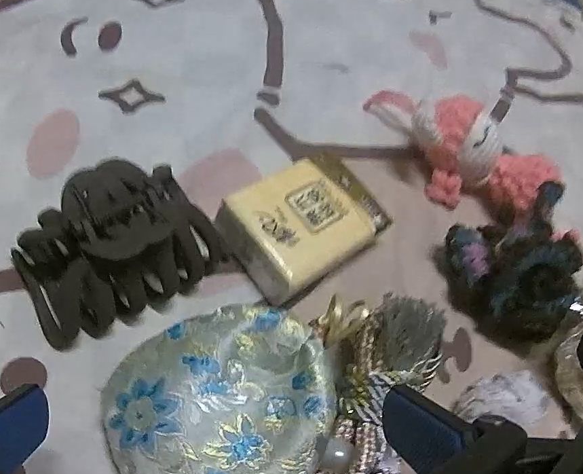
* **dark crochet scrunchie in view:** Yes.
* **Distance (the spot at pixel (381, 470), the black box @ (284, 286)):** Not in frame.
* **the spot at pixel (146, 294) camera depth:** 212 mm.
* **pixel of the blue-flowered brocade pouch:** (218, 413)
